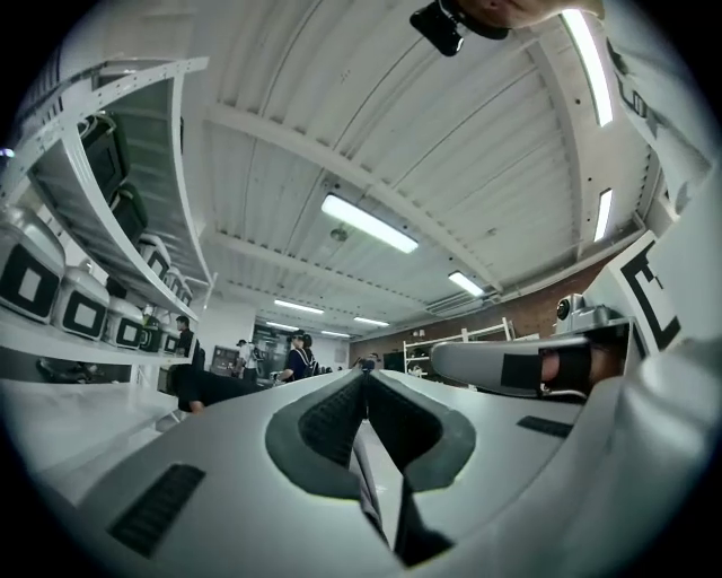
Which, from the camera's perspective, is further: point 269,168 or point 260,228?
point 260,228

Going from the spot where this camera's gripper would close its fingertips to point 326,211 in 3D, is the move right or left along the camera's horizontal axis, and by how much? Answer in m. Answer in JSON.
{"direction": "left", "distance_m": 0.365}

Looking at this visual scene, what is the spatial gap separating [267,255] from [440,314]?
437.3 centimetres

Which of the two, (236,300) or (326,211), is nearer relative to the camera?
(326,211)

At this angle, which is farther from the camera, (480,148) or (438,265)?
(438,265)

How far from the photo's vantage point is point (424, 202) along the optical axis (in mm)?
1829

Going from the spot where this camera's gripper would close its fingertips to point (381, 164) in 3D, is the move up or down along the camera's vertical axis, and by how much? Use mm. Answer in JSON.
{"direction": "up", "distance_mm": 1264}

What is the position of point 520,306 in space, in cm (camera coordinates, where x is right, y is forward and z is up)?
(371.9, 316.4, -45.9)

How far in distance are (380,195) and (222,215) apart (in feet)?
7.38

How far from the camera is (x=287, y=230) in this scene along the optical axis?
230.7 centimetres

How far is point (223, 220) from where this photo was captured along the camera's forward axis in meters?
2.04

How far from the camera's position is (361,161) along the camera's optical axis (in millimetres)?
1442

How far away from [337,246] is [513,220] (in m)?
2.65

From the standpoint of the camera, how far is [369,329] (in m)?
5.17

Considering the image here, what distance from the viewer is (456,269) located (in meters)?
3.03

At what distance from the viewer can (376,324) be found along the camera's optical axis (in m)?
5.08

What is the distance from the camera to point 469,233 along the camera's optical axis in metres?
2.19

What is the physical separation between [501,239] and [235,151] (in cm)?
369.3

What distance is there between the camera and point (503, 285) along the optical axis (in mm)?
3441

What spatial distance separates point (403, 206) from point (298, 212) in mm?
1308

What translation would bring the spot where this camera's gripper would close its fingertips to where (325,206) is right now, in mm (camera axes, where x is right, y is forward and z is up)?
(-366, 1389, 822)

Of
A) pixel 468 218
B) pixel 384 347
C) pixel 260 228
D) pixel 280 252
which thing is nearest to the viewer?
pixel 468 218

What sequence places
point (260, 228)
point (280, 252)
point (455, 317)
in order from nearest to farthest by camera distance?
point (260, 228) < point (280, 252) < point (455, 317)

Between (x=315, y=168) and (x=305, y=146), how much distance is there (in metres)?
0.35

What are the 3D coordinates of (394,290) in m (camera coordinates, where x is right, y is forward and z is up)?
(0.725, 3.937, -0.083)

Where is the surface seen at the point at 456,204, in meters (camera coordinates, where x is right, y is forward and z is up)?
(1.129, 1.801, 1.002)

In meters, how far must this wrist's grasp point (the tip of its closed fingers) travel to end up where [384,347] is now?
5.50
